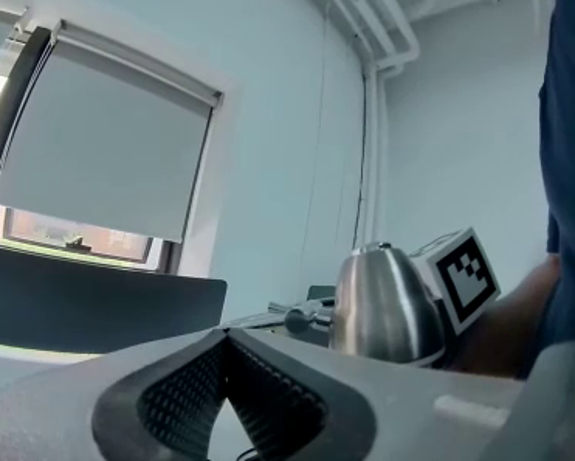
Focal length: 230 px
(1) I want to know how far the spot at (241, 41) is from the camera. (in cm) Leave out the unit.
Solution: 83.7
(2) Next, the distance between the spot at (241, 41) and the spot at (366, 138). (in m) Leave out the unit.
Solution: 1.172
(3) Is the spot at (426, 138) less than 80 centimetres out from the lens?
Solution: No
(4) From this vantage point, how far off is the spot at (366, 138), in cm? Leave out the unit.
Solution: 170.0
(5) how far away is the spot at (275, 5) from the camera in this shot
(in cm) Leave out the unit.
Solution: 99.4
